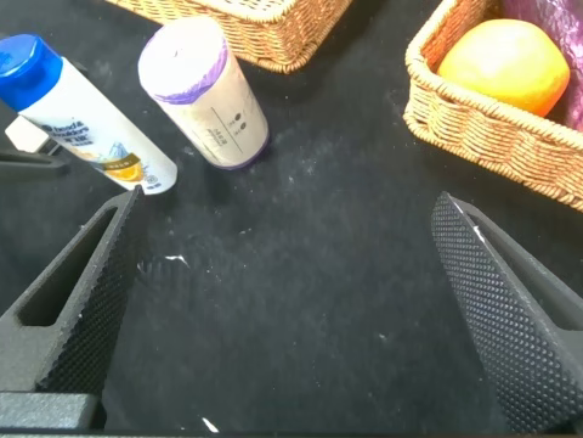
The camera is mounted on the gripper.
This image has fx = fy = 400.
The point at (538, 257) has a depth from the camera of 267mm.
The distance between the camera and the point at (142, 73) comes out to 256mm.
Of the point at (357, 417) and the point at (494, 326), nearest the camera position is the point at (494, 326).
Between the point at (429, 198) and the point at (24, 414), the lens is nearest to the point at (24, 414).
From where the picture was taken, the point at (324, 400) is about 264mm away.
